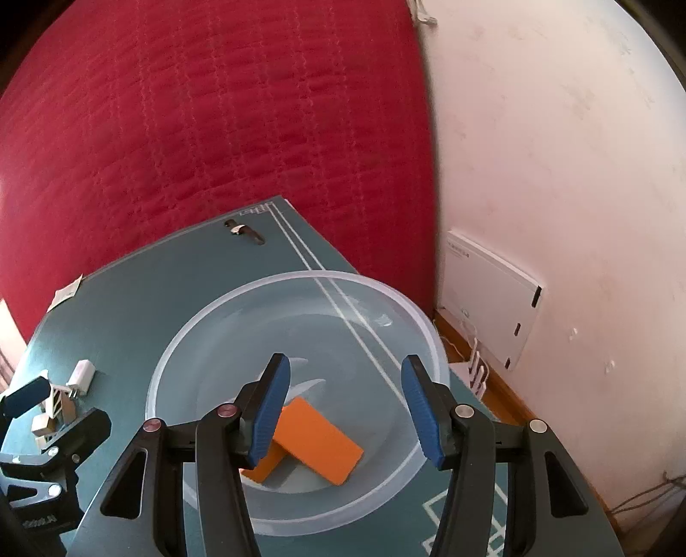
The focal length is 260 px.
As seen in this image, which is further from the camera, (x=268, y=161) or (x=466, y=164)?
(x=466, y=164)

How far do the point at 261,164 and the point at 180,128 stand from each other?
24.2 centimetres

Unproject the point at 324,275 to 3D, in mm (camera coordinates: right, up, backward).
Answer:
(-18, 15, -251)

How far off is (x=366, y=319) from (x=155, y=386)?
0.630 feet

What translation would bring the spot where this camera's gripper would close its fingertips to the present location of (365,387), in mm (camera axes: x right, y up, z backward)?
(16, -35, -57)

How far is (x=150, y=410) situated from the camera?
5.54 inches

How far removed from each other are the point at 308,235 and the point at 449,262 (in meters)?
0.650

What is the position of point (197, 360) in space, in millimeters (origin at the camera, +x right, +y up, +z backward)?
(-132, -63, -207)

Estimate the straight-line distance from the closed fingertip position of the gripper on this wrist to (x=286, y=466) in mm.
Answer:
87

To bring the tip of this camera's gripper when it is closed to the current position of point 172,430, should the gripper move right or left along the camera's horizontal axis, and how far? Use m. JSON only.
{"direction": "left", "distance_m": 0.058}

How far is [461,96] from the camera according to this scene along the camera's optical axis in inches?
21.07

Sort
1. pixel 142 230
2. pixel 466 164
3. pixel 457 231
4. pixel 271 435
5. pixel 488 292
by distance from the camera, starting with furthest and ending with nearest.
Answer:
1. pixel 457 231
2. pixel 488 292
3. pixel 466 164
4. pixel 142 230
5. pixel 271 435

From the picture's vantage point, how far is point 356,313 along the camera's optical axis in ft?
0.801

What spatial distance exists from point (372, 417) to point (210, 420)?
0.125 metres

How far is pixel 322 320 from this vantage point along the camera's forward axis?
24.9 cm

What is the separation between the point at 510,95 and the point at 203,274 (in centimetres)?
74.5

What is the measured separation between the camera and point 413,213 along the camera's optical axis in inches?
31.95

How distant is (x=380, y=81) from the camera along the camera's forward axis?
56.0 centimetres

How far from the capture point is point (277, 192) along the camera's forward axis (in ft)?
2.088

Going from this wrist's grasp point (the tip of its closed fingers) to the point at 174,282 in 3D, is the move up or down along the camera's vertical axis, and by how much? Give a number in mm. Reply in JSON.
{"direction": "up", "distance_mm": 50}

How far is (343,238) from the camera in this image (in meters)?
0.765

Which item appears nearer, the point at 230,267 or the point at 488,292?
the point at 230,267

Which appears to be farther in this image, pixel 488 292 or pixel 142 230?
pixel 488 292

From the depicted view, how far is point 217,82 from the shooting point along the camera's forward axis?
43.3 centimetres

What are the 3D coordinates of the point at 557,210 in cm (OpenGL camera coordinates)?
(47.7, 17.9, -42.5)

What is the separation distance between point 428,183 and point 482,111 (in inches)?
12.37

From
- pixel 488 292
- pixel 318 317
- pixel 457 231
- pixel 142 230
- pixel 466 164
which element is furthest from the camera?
pixel 457 231
